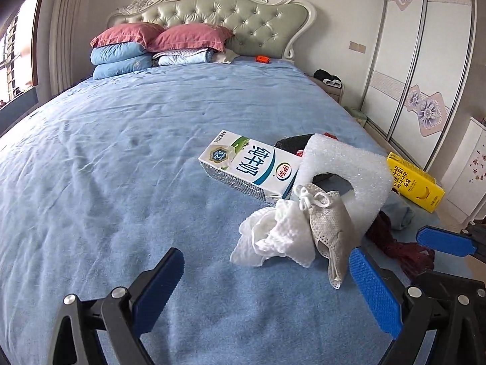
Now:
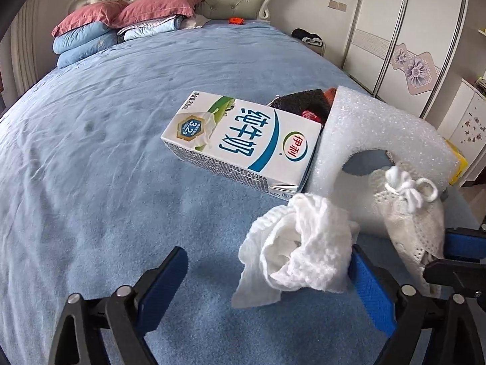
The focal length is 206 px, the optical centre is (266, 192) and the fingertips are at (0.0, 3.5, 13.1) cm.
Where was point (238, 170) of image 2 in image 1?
[247, 184]
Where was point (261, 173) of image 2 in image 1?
[261, 186]
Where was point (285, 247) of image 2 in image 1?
[267, 228]
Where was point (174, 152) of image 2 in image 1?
[205, 170]
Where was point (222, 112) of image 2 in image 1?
[240, 147]
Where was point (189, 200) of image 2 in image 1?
[212, 202]
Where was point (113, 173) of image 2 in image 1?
[157, 178]
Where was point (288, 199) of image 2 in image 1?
[275, 204]
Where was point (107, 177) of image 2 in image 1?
[152, 180]
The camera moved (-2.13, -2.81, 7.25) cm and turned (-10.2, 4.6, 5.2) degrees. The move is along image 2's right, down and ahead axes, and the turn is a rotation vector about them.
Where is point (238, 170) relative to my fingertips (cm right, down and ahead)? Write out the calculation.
Same point in image 1: (247, 184)
Lens distortion: small
Without the rotation = (247, 184) rotated by (10.2, -4.6, -5.2) degrees = (227, 149)
Shift in y = 149 − 170 = -21 px
Pixels from centre = 149 − 192 = -43 px
Depth = (focal length × move down − pixels from centre × move ahead) ÷ shift = (206 × (-2.81) − (-43) × 7.25) ÷ (-21) = (-578.86 − (-311.75)) ÷ (-21) = -267.11 ÷ (-21) = 12.7 cm
Right of the camera = (x − centre x) × depth ÷ focal length = (238 − 266) × 12.7 ÷ 206 = -1.7 cm
Down from the camera = (y − centre y) × depth ÷ focal length = (170 − 192) × 12.7 ÷ 206 = -1.4 cm
From the fingertips = (right, down, depth) − fingertips = (-1.7, -1.4, 12.7) − (0.0, 3.5, 13.1) = (-1.7, -4.9, -0.4) cm
Between the fingers? no
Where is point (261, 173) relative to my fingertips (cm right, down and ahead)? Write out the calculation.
Same point in image 1: (261, 186)
Lens distortion: small
Without the rotation = (261, 186) rotated by (10.2, -4.6, -5.2) degrees = (242, 150)
Shift in y = 150 − 173 = -23 px
Pixels from centre = 150 − 192 = -42 px
Depth = (focal length × move down − pixels from centre × move ahead) ÷ shift = (206 × (-2.81) − (-42) × 7.25) ÷ (-23) = (-578.86 − (-304.5)) ÷ (-23) = -274.36 ÷ (-23) = 11.9 cm
Right of the camera = (x − centre x) × depth ÷ focal length = (261 − 266) × 11.9 ÷ 206 = -0.3 cm
Down from the camera = (y − centre y) × depth ÷ focal length = (173 − 192) × 11.9 ÷ 206 = -1.1 cm
From the fingertips = (right, down, depth) − fingertips = (-0.3, -1.1, 11.9) − (0.0, 3.5, 13.1) = (-0.3, -4.6, -1.2) cm
Between the fingers? no
